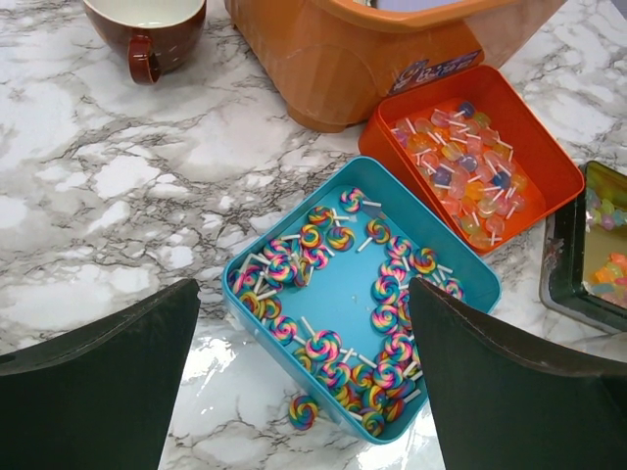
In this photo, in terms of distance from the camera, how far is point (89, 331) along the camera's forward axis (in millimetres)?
93

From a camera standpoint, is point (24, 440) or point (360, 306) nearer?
point (24, 440)

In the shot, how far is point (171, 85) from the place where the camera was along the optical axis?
0.410m

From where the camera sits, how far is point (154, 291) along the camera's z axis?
330 millimetres

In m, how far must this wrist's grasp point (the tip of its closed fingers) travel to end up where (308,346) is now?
0.195

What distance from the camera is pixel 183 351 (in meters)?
0.136

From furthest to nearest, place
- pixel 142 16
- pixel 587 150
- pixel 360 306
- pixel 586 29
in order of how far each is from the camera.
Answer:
pixel 586 29, pixel 587 150, pixel 142 16, pixel 360 306

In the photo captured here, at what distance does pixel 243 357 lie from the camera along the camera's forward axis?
32.7 cm

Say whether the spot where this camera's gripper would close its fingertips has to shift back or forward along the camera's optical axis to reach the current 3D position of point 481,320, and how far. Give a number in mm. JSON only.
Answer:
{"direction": "back", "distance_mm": 51}

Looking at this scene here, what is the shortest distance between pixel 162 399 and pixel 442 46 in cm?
35.9

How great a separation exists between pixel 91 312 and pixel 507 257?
0.415m

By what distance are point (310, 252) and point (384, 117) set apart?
181 millimetres

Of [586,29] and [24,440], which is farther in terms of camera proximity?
[586,29]

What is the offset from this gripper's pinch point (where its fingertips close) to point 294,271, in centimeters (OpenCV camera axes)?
(-1.3, 0.9, 18.5)

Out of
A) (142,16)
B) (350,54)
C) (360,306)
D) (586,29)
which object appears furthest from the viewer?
(586,29)

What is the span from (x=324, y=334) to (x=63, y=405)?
0.274 metres

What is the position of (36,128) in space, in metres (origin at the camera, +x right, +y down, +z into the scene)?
(-0.266, -0.106, 0.361)

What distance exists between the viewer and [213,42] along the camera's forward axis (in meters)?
0.444

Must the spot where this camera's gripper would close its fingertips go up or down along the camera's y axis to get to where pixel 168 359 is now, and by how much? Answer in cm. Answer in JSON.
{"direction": "down", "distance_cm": 2.0}

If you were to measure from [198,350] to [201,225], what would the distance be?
0.372 feet

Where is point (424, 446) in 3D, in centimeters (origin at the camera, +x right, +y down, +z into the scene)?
(9.5, 18.0, 33.2)

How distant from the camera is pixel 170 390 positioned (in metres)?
0.124

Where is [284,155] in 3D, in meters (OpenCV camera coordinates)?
(-0.034, -0.090, 0.409)

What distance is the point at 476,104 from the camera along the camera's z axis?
486mm

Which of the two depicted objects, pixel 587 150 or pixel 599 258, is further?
pixel 587 150

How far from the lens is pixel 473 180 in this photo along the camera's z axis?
442mm

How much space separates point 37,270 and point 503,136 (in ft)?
1.692
